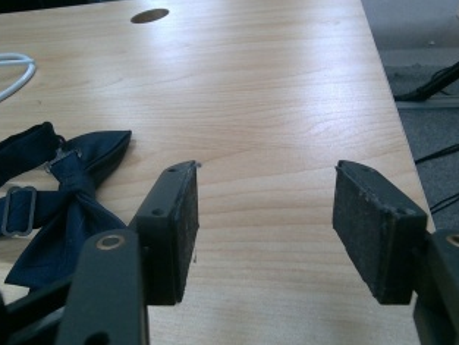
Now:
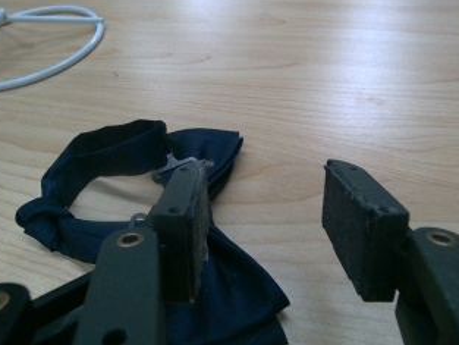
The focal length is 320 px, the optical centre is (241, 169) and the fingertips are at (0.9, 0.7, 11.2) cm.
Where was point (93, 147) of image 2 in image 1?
out of view
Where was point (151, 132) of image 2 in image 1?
[39, 132]
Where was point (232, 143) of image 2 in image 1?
[118, 138]
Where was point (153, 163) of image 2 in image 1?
[45, 158]
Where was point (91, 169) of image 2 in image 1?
[0, 173]
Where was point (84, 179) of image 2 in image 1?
out of view
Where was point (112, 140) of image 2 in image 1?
[9, 143]
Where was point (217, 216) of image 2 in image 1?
[101, 194]
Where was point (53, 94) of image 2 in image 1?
out of view
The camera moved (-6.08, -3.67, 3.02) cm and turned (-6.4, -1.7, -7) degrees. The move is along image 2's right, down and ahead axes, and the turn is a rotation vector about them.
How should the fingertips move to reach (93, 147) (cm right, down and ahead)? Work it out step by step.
In image 1: out of view, so can't triangulate
Estimated depth ≈ 15.5 cm
Right of the camera = (x - centre x) * depth / focal length = (93 - 241) * 15.5 / 320 = -7.2 cm
Down from the camera = (y - centre y) * depth / focal length = (147 - 169) * 15.5 / 320 = -1.1 cm
From the fingertips = (right, down, depth) - fingertips = (-7.2, -1.1, 15.5) - (0.9, 0.7, 11.2) = (-8.1, -1.8, 4.3) cm
Would closing now pinch that exact spot? no
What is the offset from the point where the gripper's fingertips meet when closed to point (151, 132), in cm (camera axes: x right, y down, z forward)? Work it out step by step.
In image 1: (39, 132)
Lens distortion: small
Corrected for the turn = (39, 132) rotated by (6.4, 1.7, 7) degrees = (56, 72)
Parallax in x = 56 - 151 = -95 px
Pixels from centre = 56 - 241 = -185 px
Depth = (focal length * move right - pixels from centre * move ahead) / parallax = (320 * (-6.08) - (-185) * 3.02) / (-95) = (-1945.6 - (-558.7)) / (-95) = -1386.9 / (-95) = 14.6 cm
Right of the camera = (x - centre x) * depth / focal length = (151 - 241) * 14.6 / 320 = -4.1 cm
Down from the camera = (y - centre y) * depth / focal length = (132 - 169) * 14.6 / 320 = -1.7 cm
From the fingertips = (right, down, depth) - fingertips = (-4.1, -1.7, 14.6) - (0.9, 0.7, 11.2) = (-5.0, -2.4, 3.4) cm
Would closing now pinch that exact spot? no
